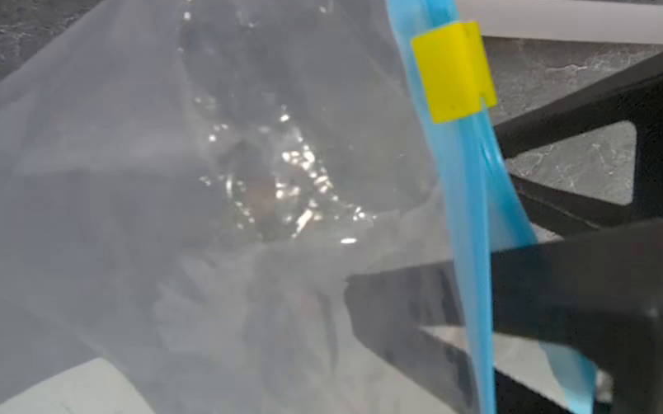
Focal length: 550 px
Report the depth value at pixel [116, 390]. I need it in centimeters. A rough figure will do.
29cm
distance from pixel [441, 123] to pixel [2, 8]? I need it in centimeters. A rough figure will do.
27cm
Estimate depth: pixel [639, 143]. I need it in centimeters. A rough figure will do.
14cm
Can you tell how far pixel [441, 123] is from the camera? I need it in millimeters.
92mm
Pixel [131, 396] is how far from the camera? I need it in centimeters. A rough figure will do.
29cm
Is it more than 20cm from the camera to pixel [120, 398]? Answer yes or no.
Yes
